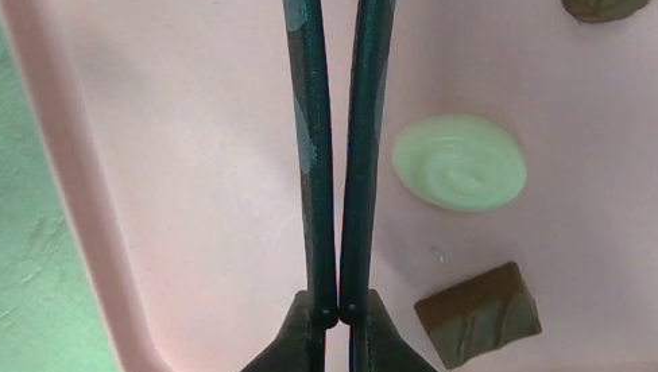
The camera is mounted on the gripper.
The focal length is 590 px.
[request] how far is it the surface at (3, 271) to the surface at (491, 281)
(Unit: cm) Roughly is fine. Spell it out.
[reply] sixteen centimetres
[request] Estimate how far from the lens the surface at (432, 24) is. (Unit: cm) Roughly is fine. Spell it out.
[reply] sixteen centimetres
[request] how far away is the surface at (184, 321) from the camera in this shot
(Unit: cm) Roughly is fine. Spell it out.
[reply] twenty centimetres
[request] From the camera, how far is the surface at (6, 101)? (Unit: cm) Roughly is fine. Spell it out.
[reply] seventeen centimetres
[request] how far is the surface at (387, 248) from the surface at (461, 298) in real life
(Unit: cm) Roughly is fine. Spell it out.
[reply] three centimetres
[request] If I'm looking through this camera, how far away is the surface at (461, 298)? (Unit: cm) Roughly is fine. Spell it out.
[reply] eighteen centimetres
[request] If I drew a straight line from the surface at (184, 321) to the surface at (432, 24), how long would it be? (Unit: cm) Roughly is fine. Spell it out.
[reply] twelve centimetres
